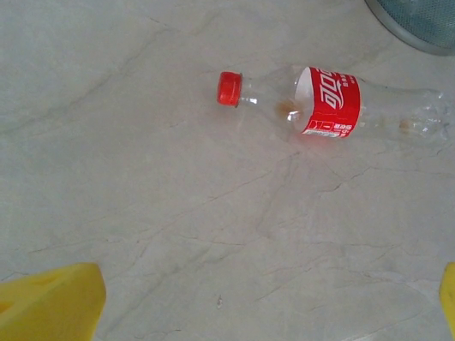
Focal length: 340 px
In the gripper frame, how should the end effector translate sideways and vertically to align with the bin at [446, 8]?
Right by 18.6 centimetres, up by 5.6 centimetres.

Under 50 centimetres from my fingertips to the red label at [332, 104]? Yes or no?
Yes.

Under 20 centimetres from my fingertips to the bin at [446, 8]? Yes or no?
No.

